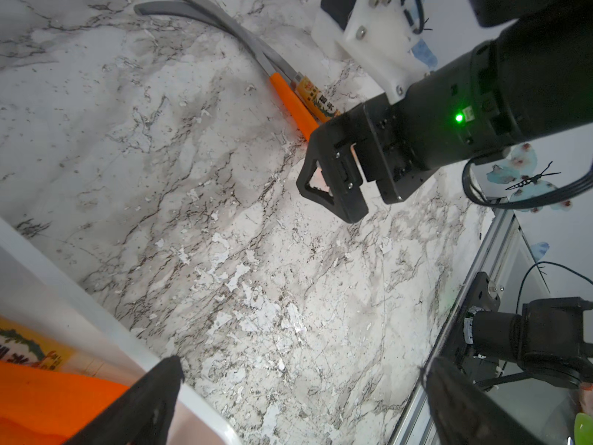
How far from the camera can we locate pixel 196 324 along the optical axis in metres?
0.216

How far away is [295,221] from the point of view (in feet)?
0.923

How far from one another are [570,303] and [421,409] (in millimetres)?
375

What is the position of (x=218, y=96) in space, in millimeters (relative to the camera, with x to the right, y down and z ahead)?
(-81, -121, 260)

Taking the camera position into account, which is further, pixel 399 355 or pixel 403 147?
pixel 399 355

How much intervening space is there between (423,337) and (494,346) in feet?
0.331

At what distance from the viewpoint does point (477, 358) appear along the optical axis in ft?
1.240

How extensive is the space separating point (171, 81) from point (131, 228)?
13.5 cm

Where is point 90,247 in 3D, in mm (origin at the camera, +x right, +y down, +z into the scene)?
(-156, 18, 190)

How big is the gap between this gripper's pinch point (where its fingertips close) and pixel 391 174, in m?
0.114

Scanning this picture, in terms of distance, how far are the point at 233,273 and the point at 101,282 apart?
0.101 m

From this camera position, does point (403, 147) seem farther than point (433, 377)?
Yes

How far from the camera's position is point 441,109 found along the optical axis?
0.130 metres

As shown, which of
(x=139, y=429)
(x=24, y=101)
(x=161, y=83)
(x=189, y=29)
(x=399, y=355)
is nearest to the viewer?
(x=139, y=429)

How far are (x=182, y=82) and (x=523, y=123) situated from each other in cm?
26.4

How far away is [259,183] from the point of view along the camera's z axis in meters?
0.267

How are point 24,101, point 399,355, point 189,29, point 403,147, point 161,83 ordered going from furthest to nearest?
1. point 399,355
2. point 189,29
3. point 161,83
4. point 24,101
5. point 403,147

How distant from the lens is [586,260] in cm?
50.6

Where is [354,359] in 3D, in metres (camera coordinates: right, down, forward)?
(0.069, 0.151, 0.291)

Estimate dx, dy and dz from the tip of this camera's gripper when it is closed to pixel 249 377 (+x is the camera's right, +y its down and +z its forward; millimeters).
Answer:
(-45, 83, 136)

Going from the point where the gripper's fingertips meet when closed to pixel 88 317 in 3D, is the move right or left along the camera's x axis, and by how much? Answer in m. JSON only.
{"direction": "left", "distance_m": 0.107}

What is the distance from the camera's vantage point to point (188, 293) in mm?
217

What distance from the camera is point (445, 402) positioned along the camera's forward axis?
0.068 meters

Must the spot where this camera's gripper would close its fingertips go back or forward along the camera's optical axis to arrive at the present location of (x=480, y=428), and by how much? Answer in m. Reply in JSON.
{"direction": "back", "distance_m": 0.037}

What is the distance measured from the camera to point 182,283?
21.6cm

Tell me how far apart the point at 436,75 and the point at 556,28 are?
0.048m

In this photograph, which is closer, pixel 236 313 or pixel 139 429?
pixel 139 429
